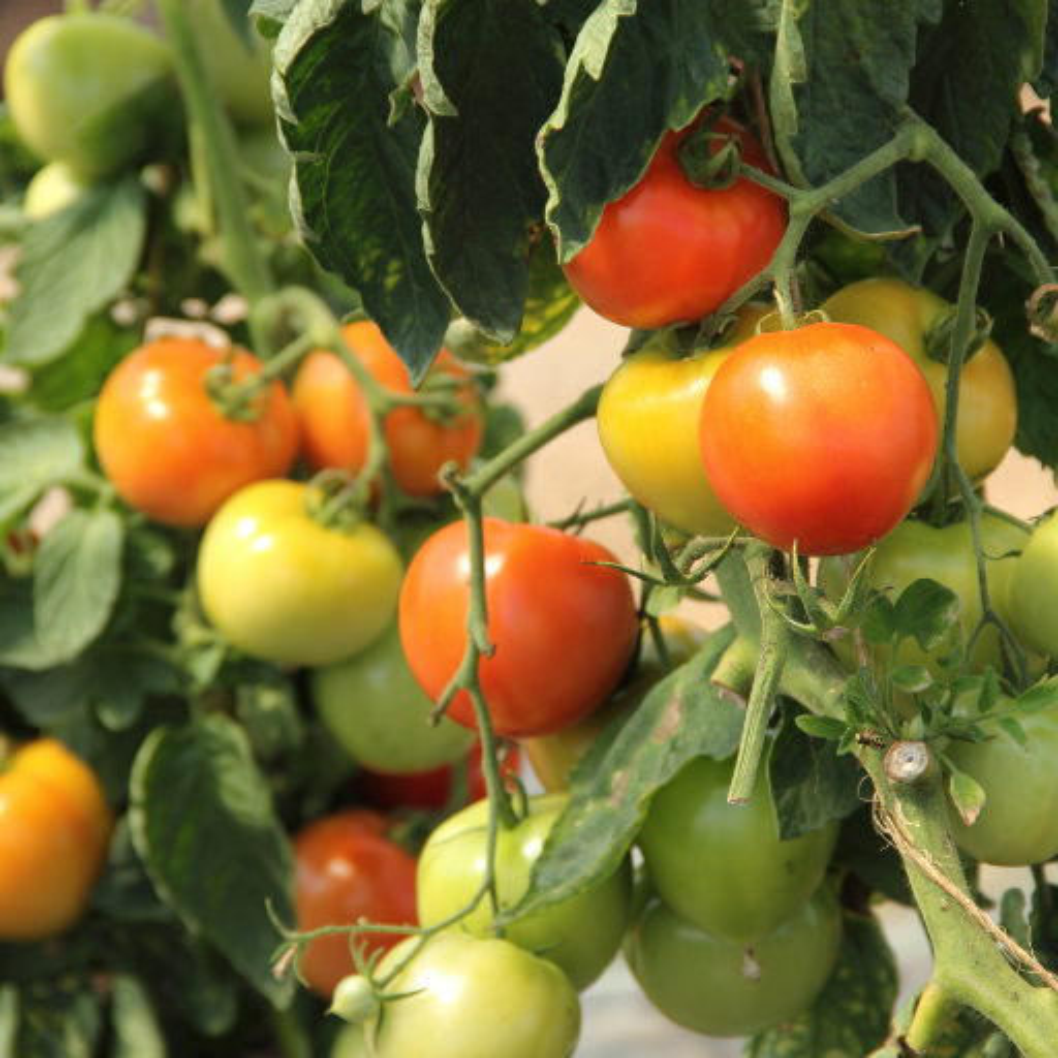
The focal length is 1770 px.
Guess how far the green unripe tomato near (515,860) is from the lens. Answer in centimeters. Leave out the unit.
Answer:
53.2
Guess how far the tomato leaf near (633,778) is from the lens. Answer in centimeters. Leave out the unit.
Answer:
50.4
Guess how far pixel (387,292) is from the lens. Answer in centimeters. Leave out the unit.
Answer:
48.2
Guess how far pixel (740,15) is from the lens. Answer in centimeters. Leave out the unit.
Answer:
43.4
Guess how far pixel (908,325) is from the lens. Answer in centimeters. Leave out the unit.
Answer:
46.5
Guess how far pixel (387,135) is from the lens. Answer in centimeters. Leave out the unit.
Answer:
47.4
